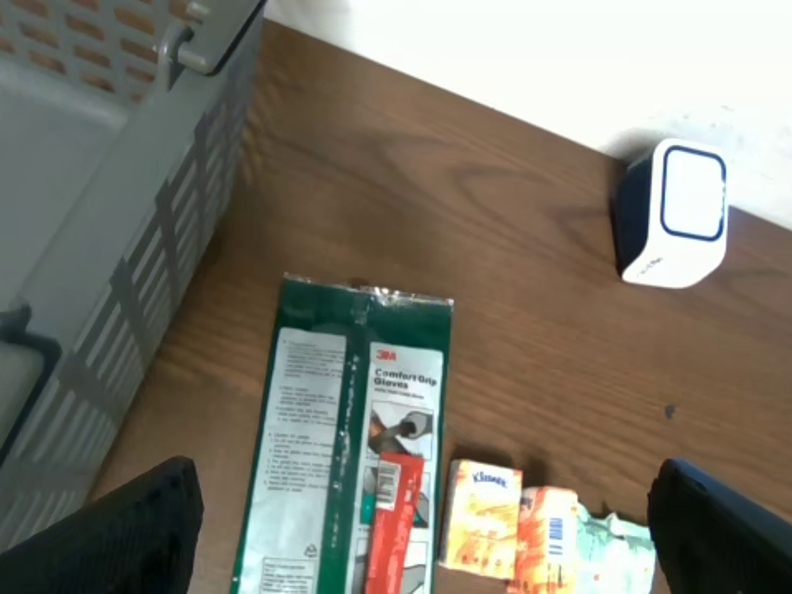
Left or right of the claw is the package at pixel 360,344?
Left
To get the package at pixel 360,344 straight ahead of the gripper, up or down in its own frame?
Down
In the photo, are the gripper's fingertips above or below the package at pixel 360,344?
Below
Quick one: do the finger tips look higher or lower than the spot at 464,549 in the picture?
Higher
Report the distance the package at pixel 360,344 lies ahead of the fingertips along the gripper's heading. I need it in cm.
29.2 cm
